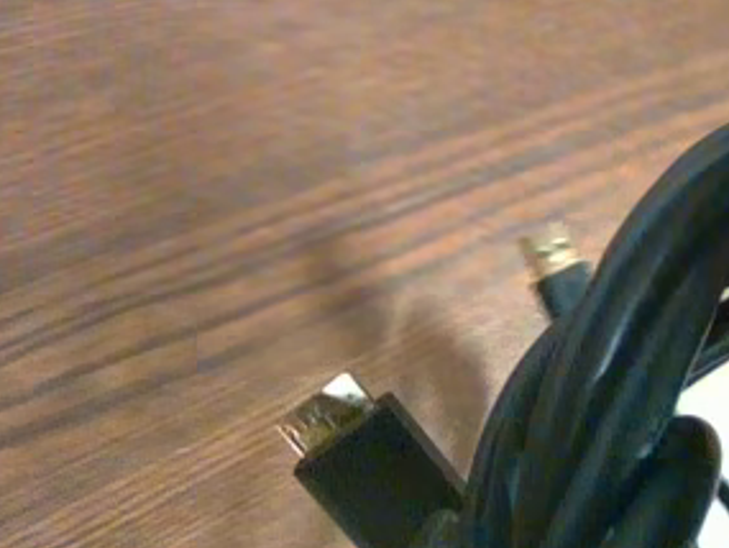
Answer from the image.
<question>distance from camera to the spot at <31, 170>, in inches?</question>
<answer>The spot at <31, 170> is at a depth of 9.6 in.</answer>
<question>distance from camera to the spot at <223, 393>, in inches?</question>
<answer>The spot at <223, 393> is at a depth of 9.4 in.</answer>
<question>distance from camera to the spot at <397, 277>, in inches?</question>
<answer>The spot at <397, 277> is at a depth of 10.2 in.</answer>
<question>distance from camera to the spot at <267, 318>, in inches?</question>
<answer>The spot at <267, 318> is at a depth of 9.7 in.</answer>
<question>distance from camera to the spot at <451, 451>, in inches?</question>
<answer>The spot at <451, 451> is at a depth of 9.7 in.</answer>
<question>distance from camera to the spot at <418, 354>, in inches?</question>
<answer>The spot at <418, 354> is at a depth of 10.0 in.</answer>
